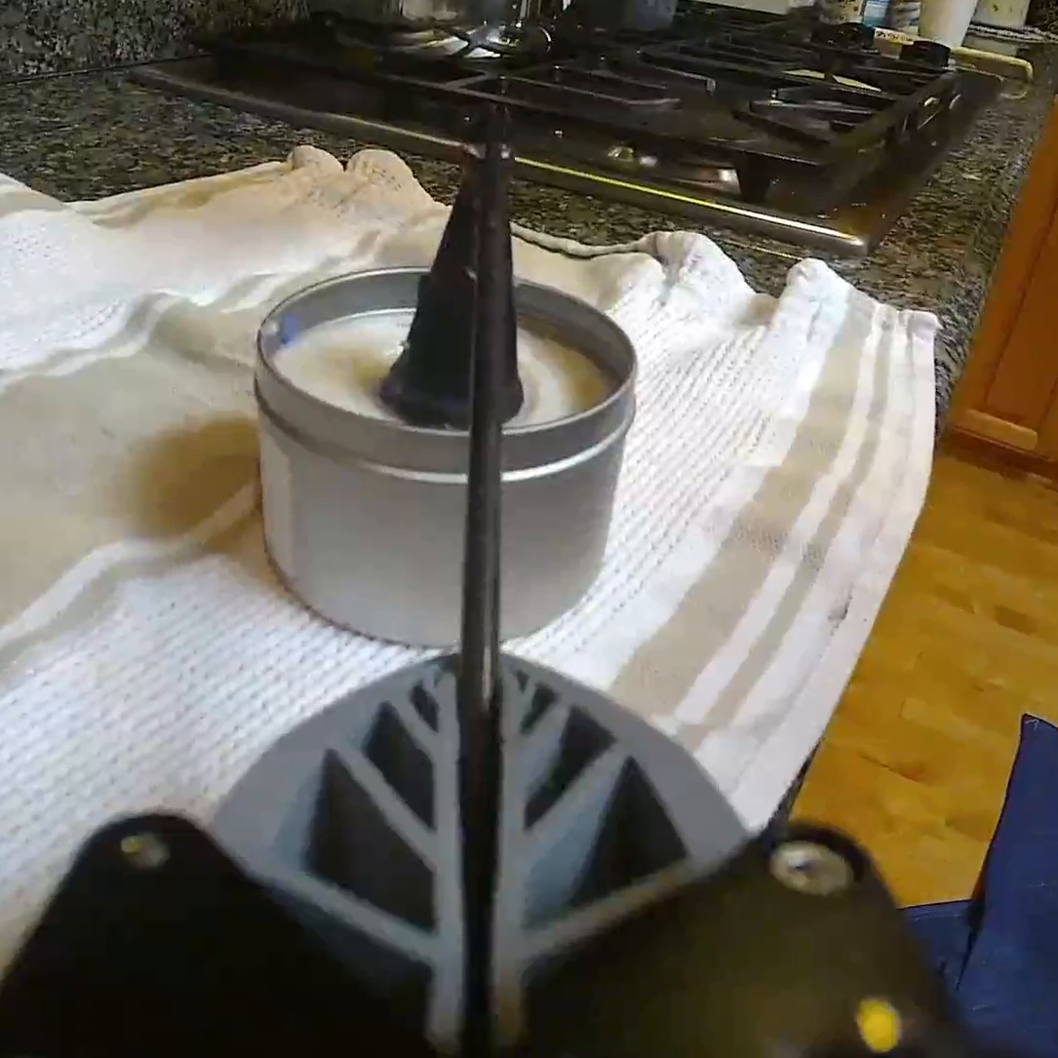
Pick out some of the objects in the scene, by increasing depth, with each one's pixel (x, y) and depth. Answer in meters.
- stainless steel pot: [363, 514]; 0.175 m
- black cone: [429, 383]; 0.178 m
- gas cooktop: [811, 137]; 0.544 m

